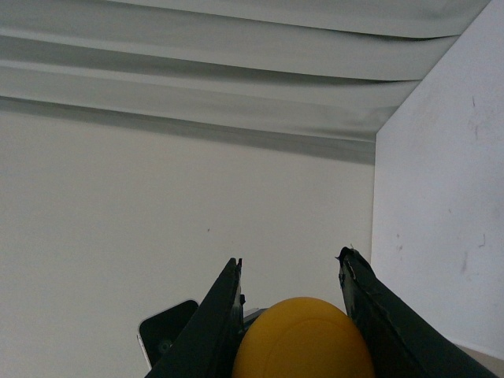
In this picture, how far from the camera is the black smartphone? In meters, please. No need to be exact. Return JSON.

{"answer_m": 0.19}

